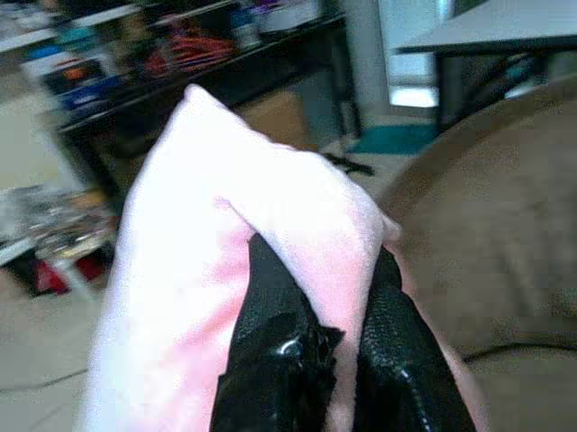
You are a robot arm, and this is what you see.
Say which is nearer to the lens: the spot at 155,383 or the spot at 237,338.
The spot at 237,338, it seems.

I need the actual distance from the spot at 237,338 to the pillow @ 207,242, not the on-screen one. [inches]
That's roughly 2.2 inches.

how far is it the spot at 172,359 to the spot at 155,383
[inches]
It comes to 0.3 inches.

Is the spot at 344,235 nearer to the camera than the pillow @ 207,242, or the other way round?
The spot at 344,235 is nearer.

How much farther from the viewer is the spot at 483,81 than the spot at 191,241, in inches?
About 28.8 inches.

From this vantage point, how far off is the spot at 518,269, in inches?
Around 19.2 inches.

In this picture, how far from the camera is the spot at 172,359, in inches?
Maybe 4.2 inches.

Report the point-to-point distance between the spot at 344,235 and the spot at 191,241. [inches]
approx 2.7 inches

